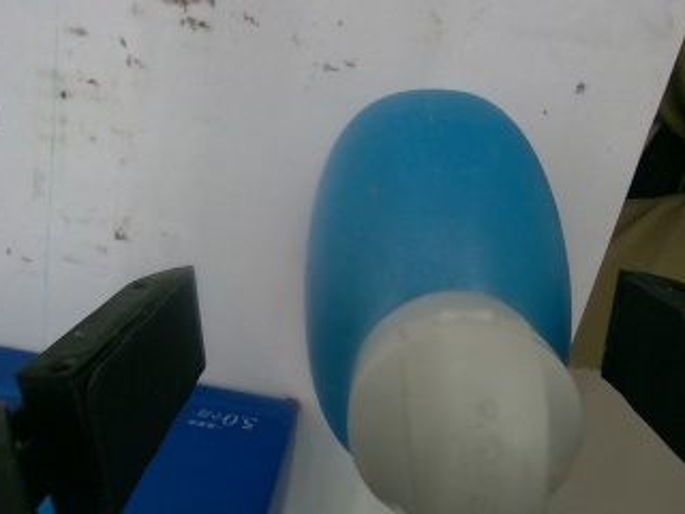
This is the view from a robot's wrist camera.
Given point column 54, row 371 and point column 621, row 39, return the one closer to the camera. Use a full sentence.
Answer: Between point column 54, row 371 and point column 621, row 39, the lens is nearest to point column 54, row 371.
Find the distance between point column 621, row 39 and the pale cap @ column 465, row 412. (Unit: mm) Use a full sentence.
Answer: Taking depth into account, point column 621, row 39 and the pale cap @ column 465, row 412 are 234 mm apart.
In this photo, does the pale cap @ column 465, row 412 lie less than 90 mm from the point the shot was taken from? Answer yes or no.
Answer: yes
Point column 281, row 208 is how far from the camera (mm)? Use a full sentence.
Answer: Point column 281, row 208 lies at roughly 248 mm from the camera.
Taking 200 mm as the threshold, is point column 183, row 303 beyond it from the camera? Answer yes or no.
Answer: no
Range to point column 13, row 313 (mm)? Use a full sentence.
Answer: The image puts point column 13, row 313 at a depth of 272 mm.
